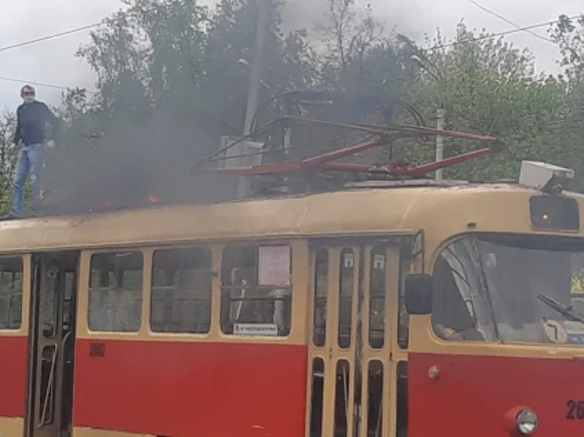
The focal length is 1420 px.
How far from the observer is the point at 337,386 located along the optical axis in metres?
10.8

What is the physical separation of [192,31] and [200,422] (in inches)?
359

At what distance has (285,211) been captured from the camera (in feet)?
38.2

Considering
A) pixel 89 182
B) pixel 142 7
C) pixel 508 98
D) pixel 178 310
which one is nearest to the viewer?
pixel 178 310

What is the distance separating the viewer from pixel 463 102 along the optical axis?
4048cm

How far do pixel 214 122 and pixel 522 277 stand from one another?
859 centimetres

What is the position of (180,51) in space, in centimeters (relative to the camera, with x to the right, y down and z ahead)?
(-156, -233, 1976)

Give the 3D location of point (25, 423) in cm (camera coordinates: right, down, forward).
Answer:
(-273, 211, 1444)

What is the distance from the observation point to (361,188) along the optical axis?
11652 mm

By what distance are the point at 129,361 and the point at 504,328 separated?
13.6 ft

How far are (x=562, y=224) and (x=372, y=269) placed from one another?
150 cm

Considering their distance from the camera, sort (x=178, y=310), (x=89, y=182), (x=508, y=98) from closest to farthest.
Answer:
(x=178, y=310)
(x=89, y=182)
(x=508, y=98)

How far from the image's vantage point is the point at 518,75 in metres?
50.5

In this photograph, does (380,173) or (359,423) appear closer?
(359,423)

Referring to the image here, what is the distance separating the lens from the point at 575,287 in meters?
10.9

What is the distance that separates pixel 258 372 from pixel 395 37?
286 inches

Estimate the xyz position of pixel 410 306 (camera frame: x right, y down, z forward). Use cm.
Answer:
(84, 63, 1006)

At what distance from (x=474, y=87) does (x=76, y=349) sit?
96.6ft

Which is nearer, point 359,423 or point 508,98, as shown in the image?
point 359,423

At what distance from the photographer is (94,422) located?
13.5m

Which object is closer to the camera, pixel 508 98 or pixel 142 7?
pixel 142 7

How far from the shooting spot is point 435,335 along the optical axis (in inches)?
404

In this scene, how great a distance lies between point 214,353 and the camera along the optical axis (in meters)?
12.0
